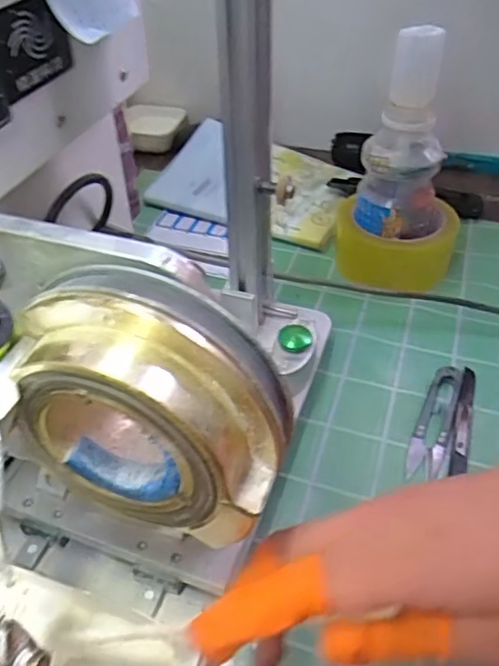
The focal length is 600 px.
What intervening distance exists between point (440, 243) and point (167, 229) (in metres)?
0.266

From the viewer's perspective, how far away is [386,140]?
1.498ft

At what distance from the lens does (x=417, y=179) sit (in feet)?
1.520

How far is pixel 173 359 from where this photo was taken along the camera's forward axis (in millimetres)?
211

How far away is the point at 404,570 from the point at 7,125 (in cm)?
25.3

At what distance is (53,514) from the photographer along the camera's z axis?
327 millimetres

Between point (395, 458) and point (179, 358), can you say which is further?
point (395, 458)

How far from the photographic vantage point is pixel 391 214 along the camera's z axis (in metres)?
0.485

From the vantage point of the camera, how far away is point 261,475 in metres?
0.234

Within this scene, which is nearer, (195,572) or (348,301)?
(195,572)

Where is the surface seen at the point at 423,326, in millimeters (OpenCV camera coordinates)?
(141, -5, 490)

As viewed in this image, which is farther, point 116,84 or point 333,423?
point 333,423

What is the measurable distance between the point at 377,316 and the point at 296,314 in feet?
0.252

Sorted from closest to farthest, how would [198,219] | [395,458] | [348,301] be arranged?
[395,458], [348,301], [198,219]

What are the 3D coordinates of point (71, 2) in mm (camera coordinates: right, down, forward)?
(-88, -164, 287)

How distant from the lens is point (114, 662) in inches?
11.54

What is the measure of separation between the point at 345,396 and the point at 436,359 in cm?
8.1

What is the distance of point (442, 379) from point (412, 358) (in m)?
0.032

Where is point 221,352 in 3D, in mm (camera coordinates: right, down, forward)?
(-10, 7, 207)

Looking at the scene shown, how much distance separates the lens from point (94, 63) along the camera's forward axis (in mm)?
325

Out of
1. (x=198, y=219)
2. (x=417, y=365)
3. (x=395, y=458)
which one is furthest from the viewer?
(x=198, y=219)

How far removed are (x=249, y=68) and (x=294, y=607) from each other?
280mm

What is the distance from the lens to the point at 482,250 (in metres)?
0.559
